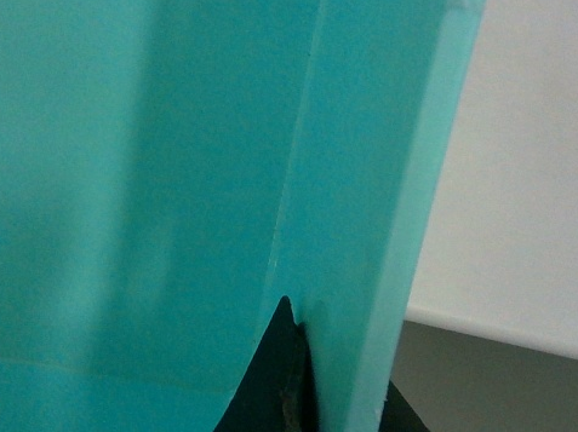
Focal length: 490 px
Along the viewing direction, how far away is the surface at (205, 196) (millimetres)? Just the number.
158
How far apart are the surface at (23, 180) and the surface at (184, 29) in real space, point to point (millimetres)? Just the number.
72
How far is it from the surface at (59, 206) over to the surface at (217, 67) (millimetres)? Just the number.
69
